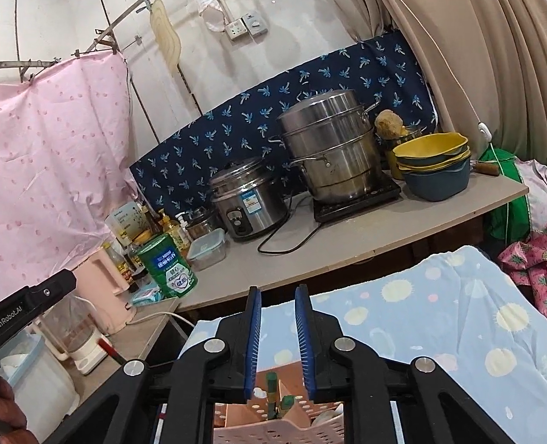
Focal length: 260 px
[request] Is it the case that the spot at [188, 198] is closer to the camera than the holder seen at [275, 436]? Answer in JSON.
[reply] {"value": false}
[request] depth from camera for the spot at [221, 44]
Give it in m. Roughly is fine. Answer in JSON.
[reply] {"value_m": 1.03}
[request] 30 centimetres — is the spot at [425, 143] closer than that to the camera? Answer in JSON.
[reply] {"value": false}
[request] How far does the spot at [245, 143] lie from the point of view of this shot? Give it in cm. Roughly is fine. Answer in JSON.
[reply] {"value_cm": 110}
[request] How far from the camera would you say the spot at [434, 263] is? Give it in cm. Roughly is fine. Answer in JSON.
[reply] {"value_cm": 47}
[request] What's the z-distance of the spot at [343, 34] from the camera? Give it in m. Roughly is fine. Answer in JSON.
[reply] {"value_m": 0.96}
